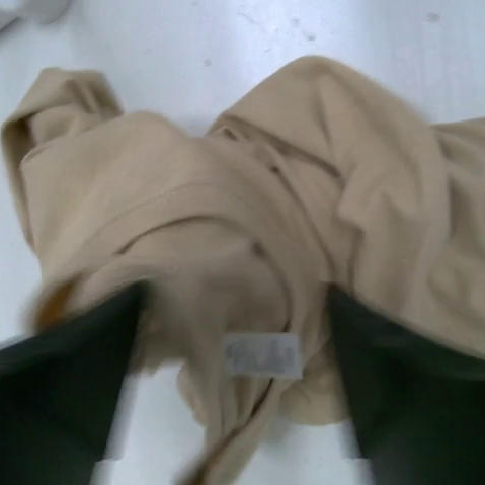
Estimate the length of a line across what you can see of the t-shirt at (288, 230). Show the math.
Actual span ≈ 22.7 cm
Endpoints: (281, 68), (297, 422)
Span in the image = √((297 - 281)² + (422 - 68)²) = 354 px
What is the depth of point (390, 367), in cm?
7.4
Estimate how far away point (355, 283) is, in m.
0.201
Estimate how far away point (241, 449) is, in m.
0.197
